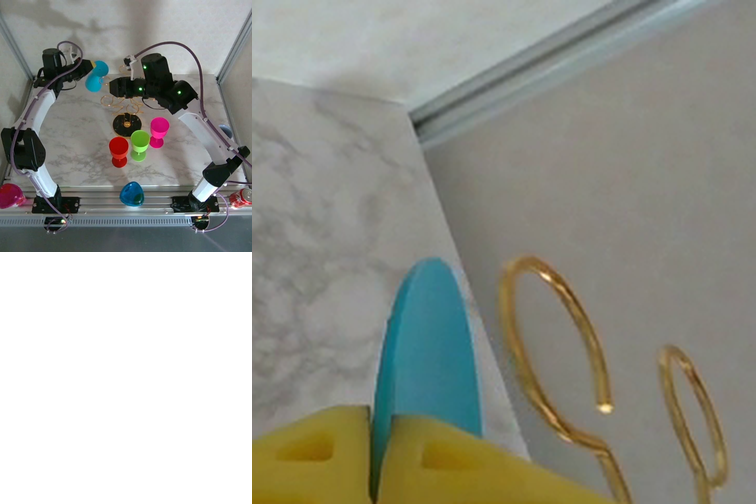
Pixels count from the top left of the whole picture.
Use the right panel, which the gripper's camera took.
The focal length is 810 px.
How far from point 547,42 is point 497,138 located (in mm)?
119

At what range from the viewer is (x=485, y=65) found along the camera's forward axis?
0.856 metres

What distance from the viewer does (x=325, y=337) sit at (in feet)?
2.029

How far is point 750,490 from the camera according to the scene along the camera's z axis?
32.06 inches

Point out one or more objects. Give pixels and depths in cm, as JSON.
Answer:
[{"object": "rack", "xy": [516, 339], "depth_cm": 87.0}]

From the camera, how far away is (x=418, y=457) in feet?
0.265

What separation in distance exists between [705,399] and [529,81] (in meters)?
0.359

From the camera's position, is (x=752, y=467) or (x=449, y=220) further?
(x=449, y=220)

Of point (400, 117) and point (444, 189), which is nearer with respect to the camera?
point (400, 117)

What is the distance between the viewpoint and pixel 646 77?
833 mm

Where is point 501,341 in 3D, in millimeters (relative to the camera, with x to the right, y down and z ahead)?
(-5, 95, 894)

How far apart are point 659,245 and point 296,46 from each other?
0.409 meters

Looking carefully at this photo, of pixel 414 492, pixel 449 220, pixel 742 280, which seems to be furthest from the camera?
pixel 449 220

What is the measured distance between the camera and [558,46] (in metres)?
0.841

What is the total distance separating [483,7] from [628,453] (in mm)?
463

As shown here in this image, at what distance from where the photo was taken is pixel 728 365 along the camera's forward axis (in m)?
0.816

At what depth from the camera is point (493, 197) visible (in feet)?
2.961

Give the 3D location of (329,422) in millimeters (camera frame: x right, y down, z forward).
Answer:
(-19, 18, 86)
